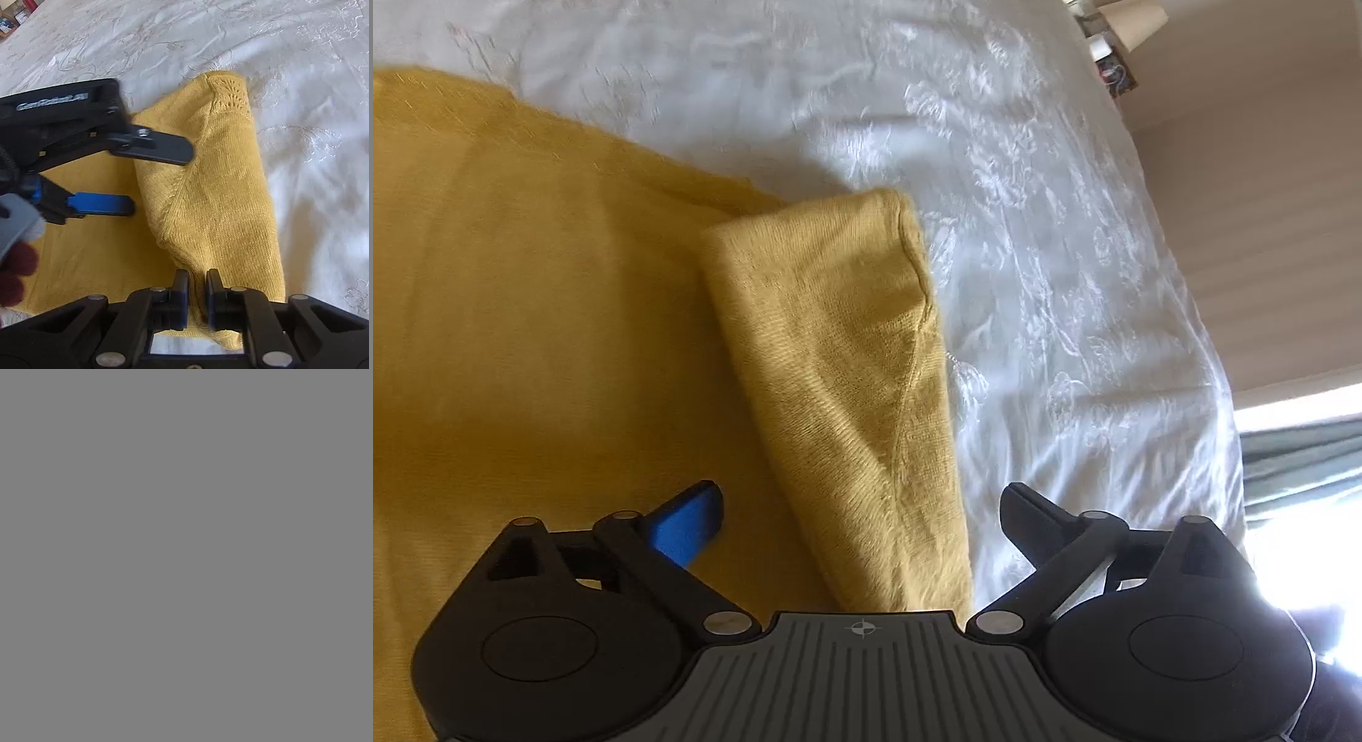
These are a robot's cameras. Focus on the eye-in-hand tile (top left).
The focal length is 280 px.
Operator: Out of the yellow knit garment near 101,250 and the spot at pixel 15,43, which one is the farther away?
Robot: spot at pixel 15,43
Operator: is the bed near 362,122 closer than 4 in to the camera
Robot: no
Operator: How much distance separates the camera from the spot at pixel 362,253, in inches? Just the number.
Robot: 7
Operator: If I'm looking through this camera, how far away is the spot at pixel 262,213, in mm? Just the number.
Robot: 165
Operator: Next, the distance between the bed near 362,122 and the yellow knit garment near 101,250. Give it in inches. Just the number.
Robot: 11
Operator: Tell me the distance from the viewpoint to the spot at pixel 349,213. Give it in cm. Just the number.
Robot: 19
